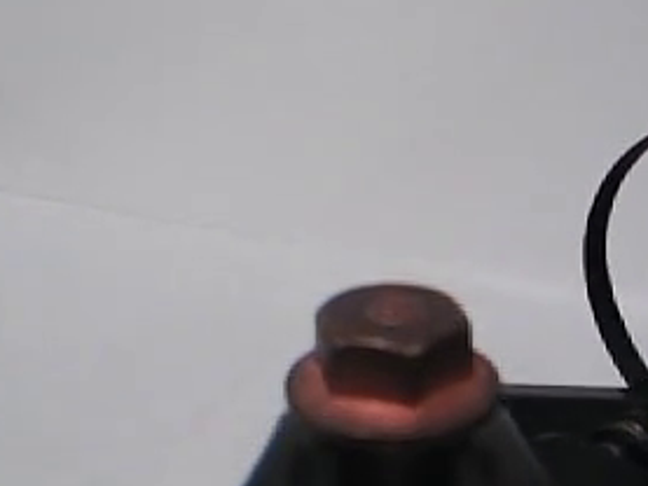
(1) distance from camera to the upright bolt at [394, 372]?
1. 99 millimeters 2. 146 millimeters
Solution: 1
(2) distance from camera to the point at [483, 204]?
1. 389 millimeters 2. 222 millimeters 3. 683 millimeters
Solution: 3
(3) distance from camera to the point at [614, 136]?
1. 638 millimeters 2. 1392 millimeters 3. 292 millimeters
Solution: 1
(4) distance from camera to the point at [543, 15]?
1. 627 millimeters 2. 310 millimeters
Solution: 1
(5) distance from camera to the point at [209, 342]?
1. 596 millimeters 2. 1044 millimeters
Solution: 1
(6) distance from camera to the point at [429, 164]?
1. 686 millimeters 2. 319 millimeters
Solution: 1
